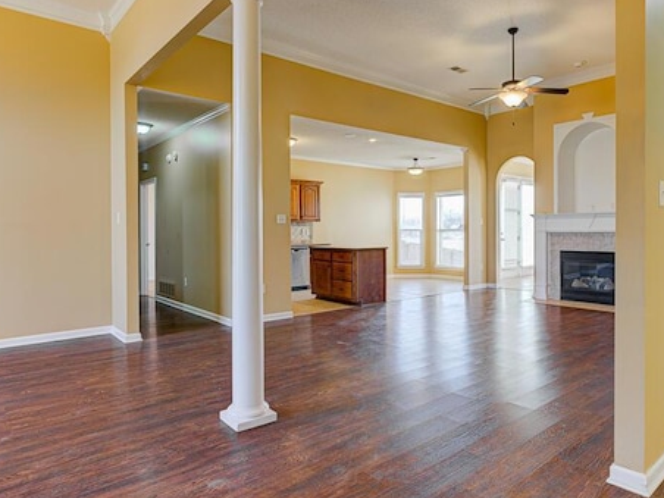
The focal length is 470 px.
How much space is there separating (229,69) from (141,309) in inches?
142

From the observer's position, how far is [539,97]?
7004 mm

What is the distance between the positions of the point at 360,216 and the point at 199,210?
5.60 metres

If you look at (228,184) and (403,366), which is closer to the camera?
(403,366)

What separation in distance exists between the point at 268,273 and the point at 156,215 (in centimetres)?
320

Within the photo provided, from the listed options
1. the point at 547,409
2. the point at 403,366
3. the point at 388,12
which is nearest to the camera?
the point at 547,409

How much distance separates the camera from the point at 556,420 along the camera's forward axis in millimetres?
2660

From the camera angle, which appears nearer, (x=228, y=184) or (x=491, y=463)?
(x=491, y=463)

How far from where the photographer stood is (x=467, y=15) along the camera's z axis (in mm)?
4578

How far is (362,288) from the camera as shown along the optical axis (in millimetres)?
7235

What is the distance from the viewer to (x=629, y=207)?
189 cm

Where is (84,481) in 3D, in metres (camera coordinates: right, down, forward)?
(-1.09, 1.03, 2.27)

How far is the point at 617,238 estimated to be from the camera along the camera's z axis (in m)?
1.94

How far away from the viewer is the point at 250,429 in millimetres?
2746

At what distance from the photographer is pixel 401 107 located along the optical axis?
23.2ft

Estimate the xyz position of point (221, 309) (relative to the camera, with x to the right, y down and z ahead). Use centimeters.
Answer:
(-132, 73, 593)

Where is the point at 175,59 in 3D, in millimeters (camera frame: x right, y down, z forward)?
(-1618, -1992, 5083)

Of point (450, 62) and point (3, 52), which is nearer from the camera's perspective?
point (3, 52)

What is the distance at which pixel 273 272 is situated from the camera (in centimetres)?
585

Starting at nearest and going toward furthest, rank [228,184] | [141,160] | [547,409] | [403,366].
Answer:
[547,409] < [403,366] < [228,184] < [141,160]

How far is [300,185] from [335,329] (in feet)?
16.8

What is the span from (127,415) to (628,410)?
2762 millimetres

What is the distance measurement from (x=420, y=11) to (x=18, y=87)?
3.88 meters
